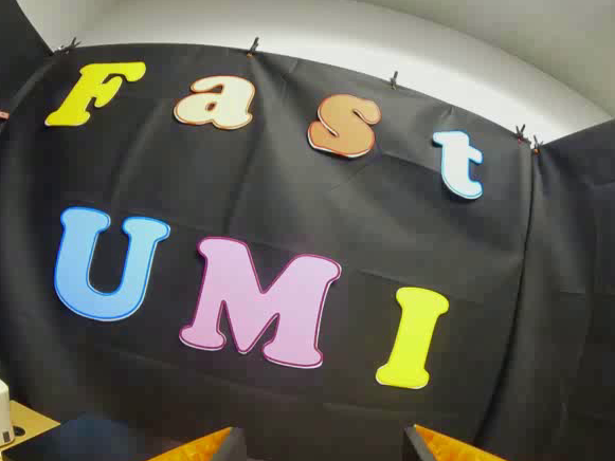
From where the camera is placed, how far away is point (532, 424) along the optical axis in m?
0.67

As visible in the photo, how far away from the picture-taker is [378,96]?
37.08 inches

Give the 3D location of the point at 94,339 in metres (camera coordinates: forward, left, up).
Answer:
(0.657, 0.500, -0.263)

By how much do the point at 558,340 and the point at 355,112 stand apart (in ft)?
3.05

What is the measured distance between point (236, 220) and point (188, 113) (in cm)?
37.3

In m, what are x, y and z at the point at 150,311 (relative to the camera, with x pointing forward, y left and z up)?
(0.697, 0.351, -0.192)

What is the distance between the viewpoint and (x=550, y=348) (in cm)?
75.4

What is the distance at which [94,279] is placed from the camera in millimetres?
695

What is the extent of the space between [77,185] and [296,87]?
0.65 m

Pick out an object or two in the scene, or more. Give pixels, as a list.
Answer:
- black toaster oven [82, 454]

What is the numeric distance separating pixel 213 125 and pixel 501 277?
898 mm

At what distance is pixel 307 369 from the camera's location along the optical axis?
71.1 centimetres

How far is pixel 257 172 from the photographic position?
81.3cm

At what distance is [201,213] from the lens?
2.533 ft

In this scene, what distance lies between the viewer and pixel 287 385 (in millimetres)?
695
